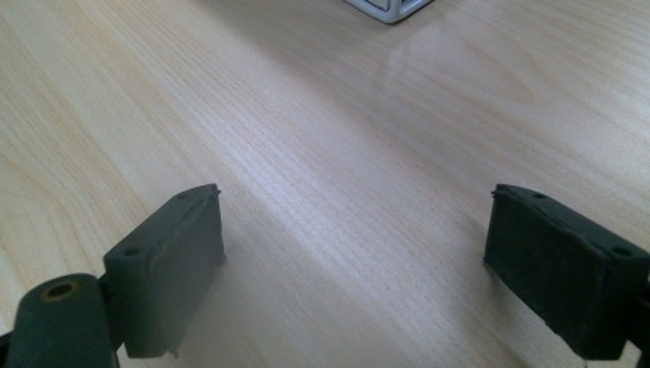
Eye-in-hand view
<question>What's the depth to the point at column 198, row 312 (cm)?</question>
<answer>Around 11.1cm</answer>
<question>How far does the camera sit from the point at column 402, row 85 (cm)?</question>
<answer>Around 16.1cm</answer>
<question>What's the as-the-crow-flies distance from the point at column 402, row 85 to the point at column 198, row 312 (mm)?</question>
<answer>Around 131mm</answer>
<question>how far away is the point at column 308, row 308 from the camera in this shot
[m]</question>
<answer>Around 0.112m</answer>
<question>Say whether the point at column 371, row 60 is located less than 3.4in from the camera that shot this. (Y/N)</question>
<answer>N</answer>
